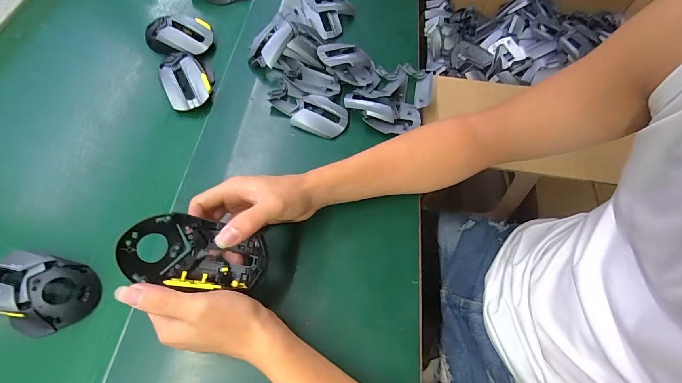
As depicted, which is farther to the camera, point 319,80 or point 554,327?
point 319,80

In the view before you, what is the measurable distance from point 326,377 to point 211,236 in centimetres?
16.4

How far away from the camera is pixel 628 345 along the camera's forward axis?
0.271 m

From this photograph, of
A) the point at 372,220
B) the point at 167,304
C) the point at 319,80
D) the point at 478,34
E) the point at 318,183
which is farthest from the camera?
the point at 478,34

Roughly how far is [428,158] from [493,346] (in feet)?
0.859

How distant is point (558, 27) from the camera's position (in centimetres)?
68.3

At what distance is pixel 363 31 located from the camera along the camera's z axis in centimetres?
58.1

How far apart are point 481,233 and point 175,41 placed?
56.5 cm

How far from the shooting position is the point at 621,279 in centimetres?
29.0

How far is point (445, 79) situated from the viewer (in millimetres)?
550

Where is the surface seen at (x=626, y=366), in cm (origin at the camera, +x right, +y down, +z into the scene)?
(24.9, 15.2, 28.1)

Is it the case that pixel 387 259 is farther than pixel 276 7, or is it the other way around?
pixel 276 7

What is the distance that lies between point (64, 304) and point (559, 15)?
0.991 m

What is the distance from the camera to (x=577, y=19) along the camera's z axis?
705 millimetres

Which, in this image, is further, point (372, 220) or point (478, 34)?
point (478, 34)

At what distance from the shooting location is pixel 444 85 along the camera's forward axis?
54.7 cm

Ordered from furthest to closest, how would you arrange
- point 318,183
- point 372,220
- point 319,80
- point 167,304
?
point 319,80 > point 372,220 > point 318,183 > point 167,304

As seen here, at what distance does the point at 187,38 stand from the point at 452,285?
0.558 m

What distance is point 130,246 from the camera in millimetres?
267

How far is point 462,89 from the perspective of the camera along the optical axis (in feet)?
1.788

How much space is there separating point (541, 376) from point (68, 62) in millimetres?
1147

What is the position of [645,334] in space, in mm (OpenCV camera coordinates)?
(236, 111, 251)

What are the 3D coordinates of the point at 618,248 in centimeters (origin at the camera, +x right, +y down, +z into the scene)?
(25.8, 5.3, 30.1)
